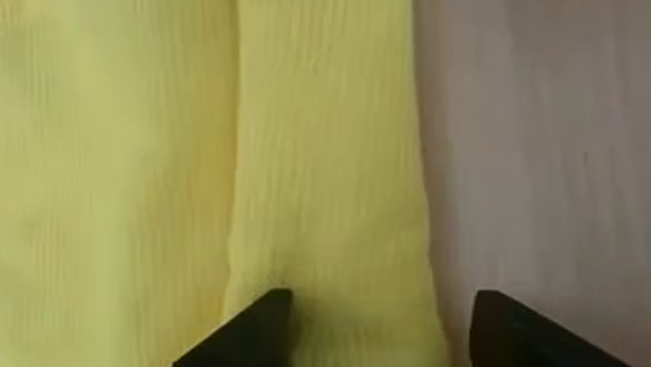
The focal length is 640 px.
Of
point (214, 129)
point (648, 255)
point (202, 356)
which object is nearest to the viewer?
point (202, 356)

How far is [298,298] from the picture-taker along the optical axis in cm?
11.5

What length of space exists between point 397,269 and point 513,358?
35 millimetres

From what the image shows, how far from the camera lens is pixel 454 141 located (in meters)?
0.120

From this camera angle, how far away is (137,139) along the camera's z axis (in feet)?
0.433

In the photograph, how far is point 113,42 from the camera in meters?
0.137

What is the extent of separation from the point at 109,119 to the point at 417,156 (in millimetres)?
65

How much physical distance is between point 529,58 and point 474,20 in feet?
0.043

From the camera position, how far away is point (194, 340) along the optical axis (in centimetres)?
12.3

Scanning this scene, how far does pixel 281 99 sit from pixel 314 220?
2.5 centimetres

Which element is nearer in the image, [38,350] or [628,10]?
[628,10]

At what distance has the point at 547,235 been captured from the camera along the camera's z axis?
0.110m

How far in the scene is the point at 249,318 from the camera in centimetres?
9.0

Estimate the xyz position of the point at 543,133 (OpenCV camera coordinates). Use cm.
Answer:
(3.8, -0.9, 11.3)

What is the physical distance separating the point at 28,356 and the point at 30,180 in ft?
0.128

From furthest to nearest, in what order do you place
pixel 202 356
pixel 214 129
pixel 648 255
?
pixel 214 129 > pixel 648 255 > pixel 202 356

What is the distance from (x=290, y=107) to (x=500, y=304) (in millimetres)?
55

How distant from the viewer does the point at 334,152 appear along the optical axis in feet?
0.398

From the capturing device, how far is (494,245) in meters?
0.113

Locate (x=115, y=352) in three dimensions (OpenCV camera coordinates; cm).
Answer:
(-4.2, 3.4, 12.6)

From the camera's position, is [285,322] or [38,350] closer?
[285,322]

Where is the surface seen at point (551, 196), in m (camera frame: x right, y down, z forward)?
(0.039, 0.002, 0.111)
